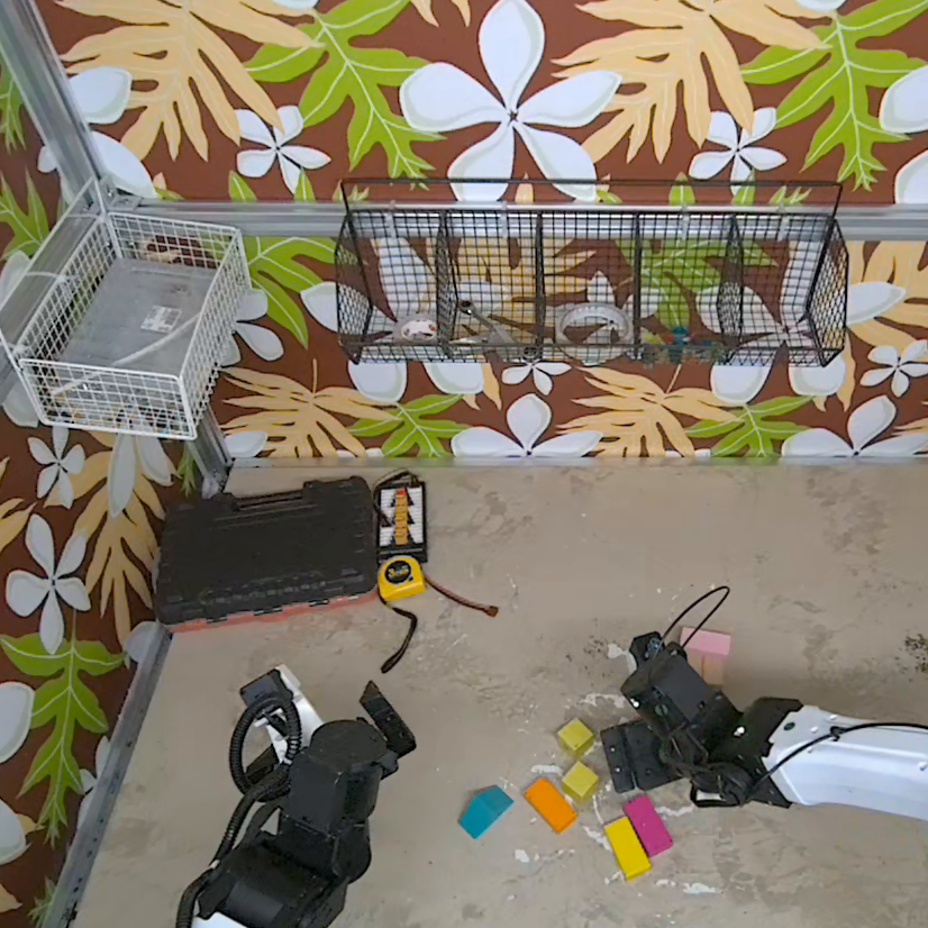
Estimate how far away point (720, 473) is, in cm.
122.1
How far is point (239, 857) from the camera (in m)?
0.610
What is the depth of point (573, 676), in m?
1.002
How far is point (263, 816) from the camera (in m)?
0.628
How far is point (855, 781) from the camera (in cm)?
57.6
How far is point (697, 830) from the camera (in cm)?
88.7
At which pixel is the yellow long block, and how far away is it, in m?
(628, 848), 0.866 m
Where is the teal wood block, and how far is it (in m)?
(488, 807), 0.881 m
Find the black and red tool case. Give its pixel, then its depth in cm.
(220, 555), 106.5 cm
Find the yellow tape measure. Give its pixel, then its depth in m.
(400, 578), 1.066 m
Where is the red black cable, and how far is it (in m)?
(491, 609), 1.066 m
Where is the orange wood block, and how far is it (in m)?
(539, 792), 0.902 m
